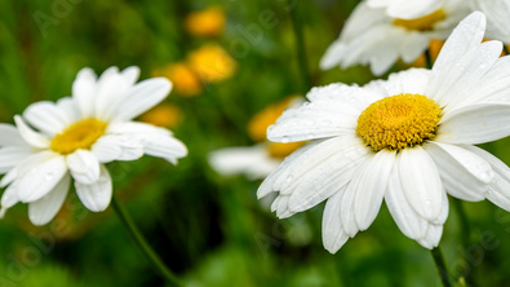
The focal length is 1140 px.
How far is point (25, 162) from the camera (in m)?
0.327
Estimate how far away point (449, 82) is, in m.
0.297
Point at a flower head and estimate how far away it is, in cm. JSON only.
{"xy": [411, 142], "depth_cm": 29.1}
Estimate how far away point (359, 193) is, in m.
0.285
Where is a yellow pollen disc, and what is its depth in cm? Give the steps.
Position in the image: (399, 122)
Opposite edges: (357, 131), (440, 113)
Size in pixels = √((440 - 357)² + (131 - 113)²) = 85 px
Actual size ≈ 2.2 cm
Depth = focal length × actual size / size in pixels = 1140 × 2.2 / 85 = 29.5 cm
